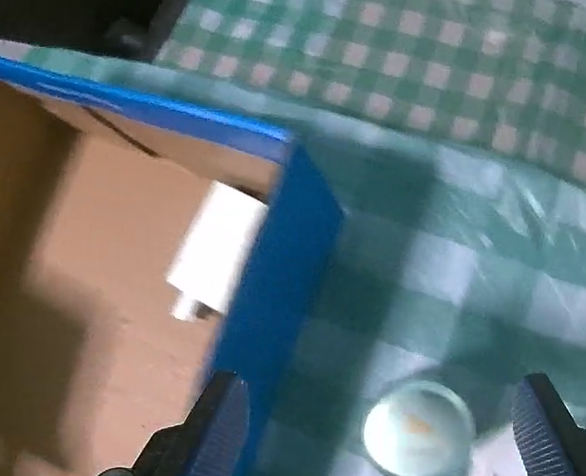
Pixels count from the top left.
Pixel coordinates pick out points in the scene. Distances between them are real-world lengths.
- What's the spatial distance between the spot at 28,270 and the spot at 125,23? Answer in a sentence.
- From the spot at 28,270 to the spot at 125,23 it is 82.6 cm.
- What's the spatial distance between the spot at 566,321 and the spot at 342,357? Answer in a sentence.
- From the spot at 566,321 to the spot at 342,357 it is 11.7 cm.
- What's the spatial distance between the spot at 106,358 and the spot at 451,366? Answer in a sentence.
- From the spot at 106,358 to the spot at 451,366 it is 19.9 cm.
